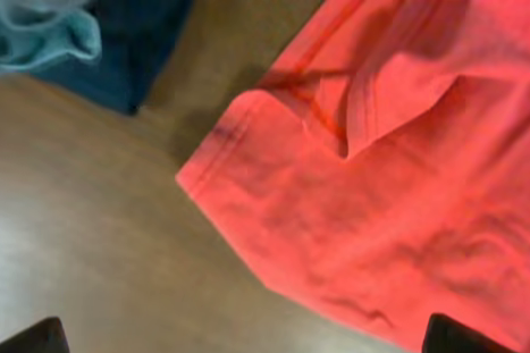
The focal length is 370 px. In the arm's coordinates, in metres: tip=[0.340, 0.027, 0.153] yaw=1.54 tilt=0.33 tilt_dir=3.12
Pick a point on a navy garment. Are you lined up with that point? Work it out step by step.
Navy garment: at (142, 23)
Where the gripper would land: (248, 225)
Error right in the picture ≈ -0.061 m
Error up in the picture ≈ 0.121 m
Picture right, in the arm's axes = (cos(yaw), sin(yaw)) = (cos(1.54), sin(1.54)) = (0.031, 1.000)
Picture up, in the arm's axes = (-sin(yaw), cos(yaw)) = (-1.000, 0.031)
Move = error right · picture right + error up · picture up = -0.061 · (0.031, 1.000) + 0.121 · (-1.000, 0.031) = (-0.123, -0.057) m
Goal = tip + move = (0.340, 0.027) + (-0.123, -0.057) = (0.217, -0.030) m
Length of the move = √((-0.123)² + (-0.057)²) = 0.136 m
Lined up (within 0.02 m)? 0.136 ≥ 0.02, so no
